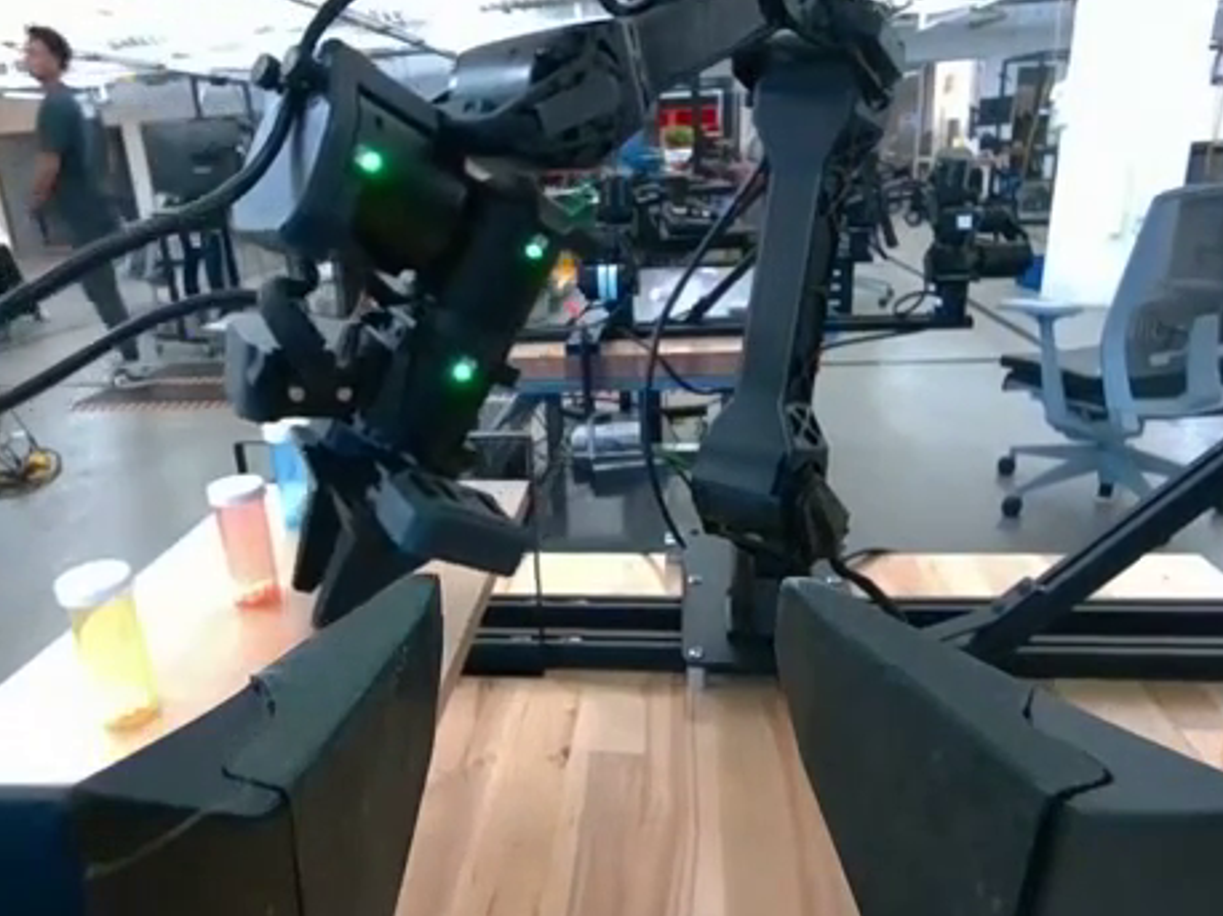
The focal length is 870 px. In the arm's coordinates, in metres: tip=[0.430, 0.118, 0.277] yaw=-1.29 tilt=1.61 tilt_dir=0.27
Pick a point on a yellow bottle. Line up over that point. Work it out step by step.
Yellow bottle: at (110, 636)
Going straight down, the gripper lands: below the image
Gap right in the image: about -0.182 m
Gap up in the image: about 0.189 m
Image right, in the arm's axes = (cos(yaw), sin(yaw)) = (cos(-1.29), sin(-1.29)) = (0.277, -0.961)
Image up, in the arm's axes = (-sin(yaw), cos(yaw)) = (0.961, 0.277)
Move = gap right * image right + gap up * image up = -0.182 * (0.277, -0.961) + 0.189 * (0.961, 0.277) = (0.131, 0.227) m
New position = tip + move = (0.430, 0.118) + (0.131, 0.227) = (0.561, 0.345) m
Distance to move = sqrt(0.131^2 + 0.227^2) = 0.262 m
Lined up before moving (within 0.02 m)? 0.262 >= 0.02, so no
